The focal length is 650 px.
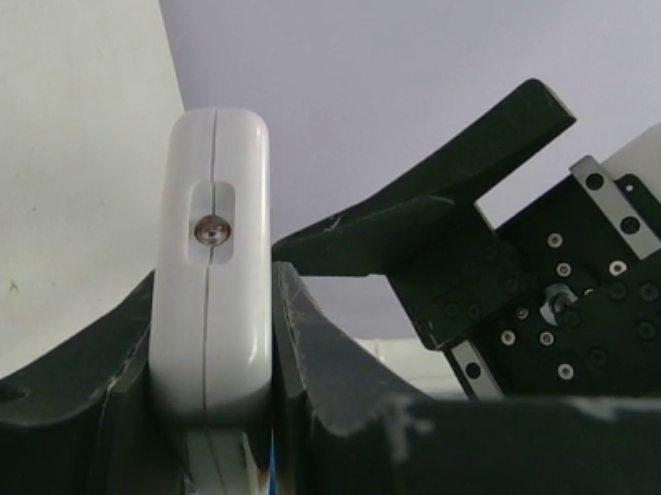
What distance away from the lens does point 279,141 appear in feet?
2.619

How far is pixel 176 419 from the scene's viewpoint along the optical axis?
0.290 feet

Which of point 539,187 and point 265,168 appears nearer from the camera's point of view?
point 265,168

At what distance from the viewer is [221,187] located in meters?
0.099

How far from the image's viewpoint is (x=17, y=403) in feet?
0.217

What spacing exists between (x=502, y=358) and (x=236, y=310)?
0.629 feet

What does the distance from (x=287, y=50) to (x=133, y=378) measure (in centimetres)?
72.8

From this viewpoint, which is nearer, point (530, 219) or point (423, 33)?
point (530, 219)

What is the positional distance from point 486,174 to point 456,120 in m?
0.557

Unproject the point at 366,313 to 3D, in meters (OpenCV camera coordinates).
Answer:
(0.045, 0.085, 0.868)

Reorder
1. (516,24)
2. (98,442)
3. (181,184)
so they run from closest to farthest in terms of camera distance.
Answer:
(98,442) → (181,184) → (516,24)

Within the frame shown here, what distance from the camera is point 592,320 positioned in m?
0.238

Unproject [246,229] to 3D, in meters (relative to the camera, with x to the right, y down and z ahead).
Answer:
(-0.013, -0.003, 0.095)

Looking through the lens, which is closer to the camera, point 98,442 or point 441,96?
point 98,442

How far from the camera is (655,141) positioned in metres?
0.242

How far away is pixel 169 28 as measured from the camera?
0.768 metres

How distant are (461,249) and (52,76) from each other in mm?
354

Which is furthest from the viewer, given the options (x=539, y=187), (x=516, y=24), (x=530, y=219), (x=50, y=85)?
(x=539, y=187)

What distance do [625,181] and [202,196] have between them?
196 mm

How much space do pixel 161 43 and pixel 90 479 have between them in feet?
2.358

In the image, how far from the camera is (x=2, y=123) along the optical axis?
395 mm

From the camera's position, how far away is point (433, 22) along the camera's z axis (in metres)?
0.747

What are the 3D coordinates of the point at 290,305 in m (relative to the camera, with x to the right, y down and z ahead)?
(-0.007, 0.010, 0.112)
